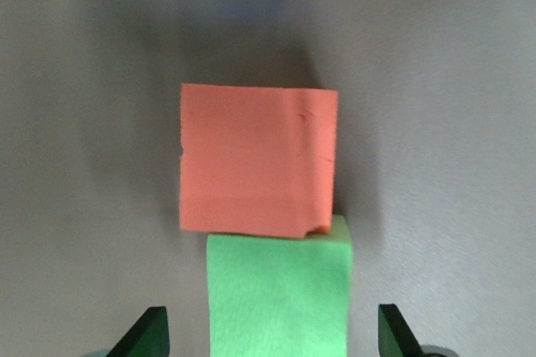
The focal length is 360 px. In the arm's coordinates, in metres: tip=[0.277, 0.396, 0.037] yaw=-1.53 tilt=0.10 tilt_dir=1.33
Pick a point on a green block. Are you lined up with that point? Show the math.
Green block: pixel (278, 307)
Where the gripper would land: (273, 309)
Offset right in the image ≈ 0.004 m
Offset up in the image ≈ 0.008 m
Image right, in the arm's axes = (cos(yaw), sin(yaw)) = (cos(-1.53), sin(-1.53)) = (0.041, -0.999)
Image up, in the arm's axes = (-sin(yaw), cos(yaw)) = (0.999, 0.041)
Move = offset right × image right + offset up × image up = 0.004 × (0.041, -0.999) + 0.008 × (0.999, 0.041) = (0.008, -0.004) m
New position = tip + move = (0.277, 0.396) + (0.008, -0.004) = (0.285, 0.392) m
Distance to move = √(0.008² + (-0.004)²) = 0.009 m
Lined up (within 0.02 m)? 0.009 < 0.02, so yes
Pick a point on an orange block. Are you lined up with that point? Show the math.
Orange block: pixel (256, 160)
Where the gripper would land: (273, 309)
Offset right in the image ≈ -0.003 m
Offset up in the image ≈ 0.069 m
Image right, in the arm's axes = (cos(yaw), sin(yaw)) = (cos(-1.53), sin(-1.53)) = (0.041, -0.999)
Image up, in the arm's axes = (-sin(yaw), cos(yaw)) = (0.999, 0.041)
Move = offset right × image right + offset up × image up = -0.003 × (0.041, -0.999) + 0.069 × (0.999, 0.041) = (0.069, 0.006) m
New position = tip + move = (0.277, 0.396) + (0.069, 0.006) = (0.346, 0.402) m
Distance to move = √(0.069² + 0.006²) = 0.069 m
Lined up (within 0.02 m)? 0.069 ≥ 0.02, so no
